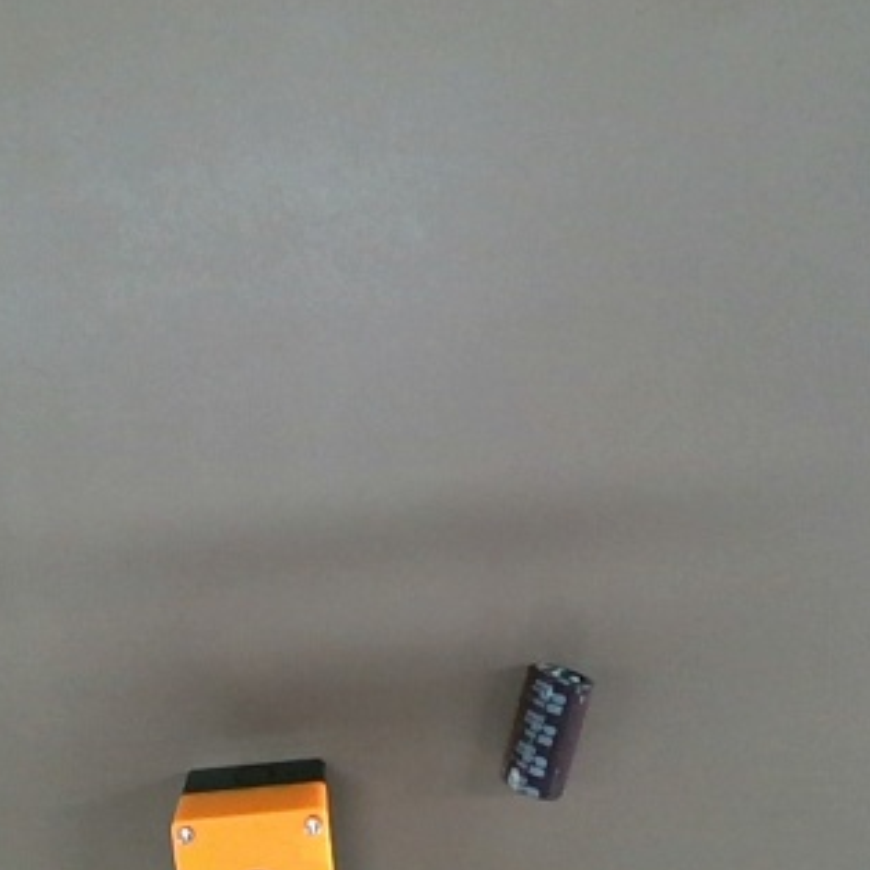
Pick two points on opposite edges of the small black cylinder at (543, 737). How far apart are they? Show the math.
Real size ≈ 6.5 cm
Endpoints: (528, 793), (564, 665)
Apparent size = √((564 - 528)² + (793 - 665)²) = 133 px
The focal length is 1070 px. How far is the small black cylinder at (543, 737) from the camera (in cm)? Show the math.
Depth = focal length × real size / apparent size = 1070 × 6.5 / 133 = 52.3 cm
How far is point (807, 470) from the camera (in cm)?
52.7
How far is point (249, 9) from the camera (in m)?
0.486
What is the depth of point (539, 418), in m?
0.519
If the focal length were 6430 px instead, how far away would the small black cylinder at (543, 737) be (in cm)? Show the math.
Depth = focal length × real size / apparent size = 6430 × 6.5 / 133 = 314.2 cm
